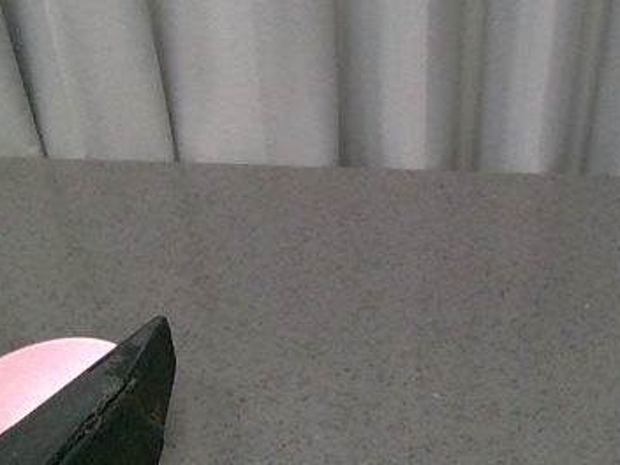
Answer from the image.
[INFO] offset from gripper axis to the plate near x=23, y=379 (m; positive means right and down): (-0.24, 0.26)
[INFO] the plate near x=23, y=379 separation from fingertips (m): 0.43
